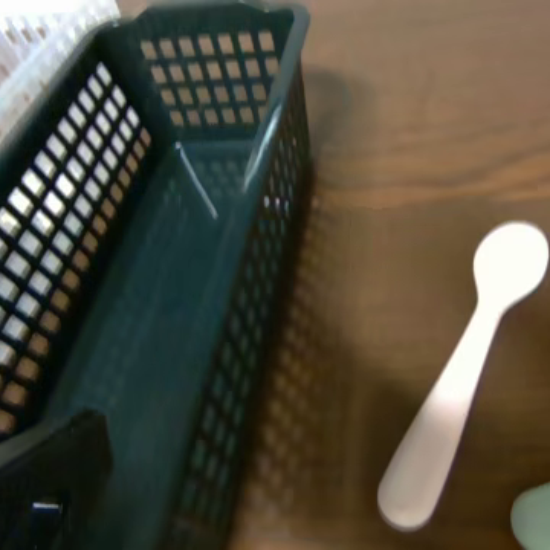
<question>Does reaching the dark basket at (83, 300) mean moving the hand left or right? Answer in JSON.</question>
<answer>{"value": "left"}</answer>
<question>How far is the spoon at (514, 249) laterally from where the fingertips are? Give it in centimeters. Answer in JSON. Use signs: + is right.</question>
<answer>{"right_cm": 8.8}</answer>
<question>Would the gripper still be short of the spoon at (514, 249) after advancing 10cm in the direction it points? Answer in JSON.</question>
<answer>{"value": true}</answer>
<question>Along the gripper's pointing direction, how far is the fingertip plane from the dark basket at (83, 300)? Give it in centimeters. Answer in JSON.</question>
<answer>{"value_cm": 15.9}</answer>
